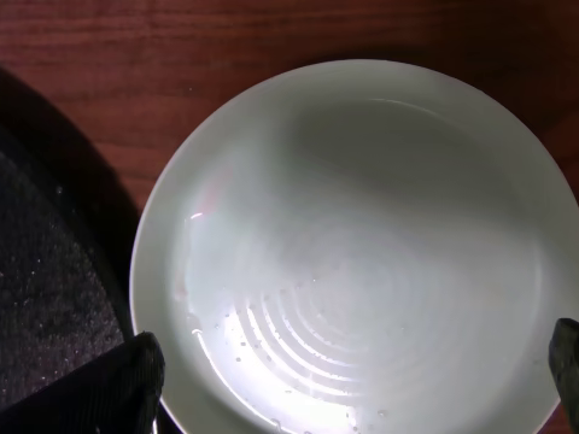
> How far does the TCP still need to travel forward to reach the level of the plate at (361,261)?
8.7 centimeters forward.
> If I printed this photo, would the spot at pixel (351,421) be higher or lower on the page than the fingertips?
Lower.
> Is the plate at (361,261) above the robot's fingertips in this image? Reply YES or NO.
YES.
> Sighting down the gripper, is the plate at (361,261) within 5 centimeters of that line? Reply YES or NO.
YES
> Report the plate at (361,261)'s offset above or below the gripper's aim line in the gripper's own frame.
2.5 centimeters down.
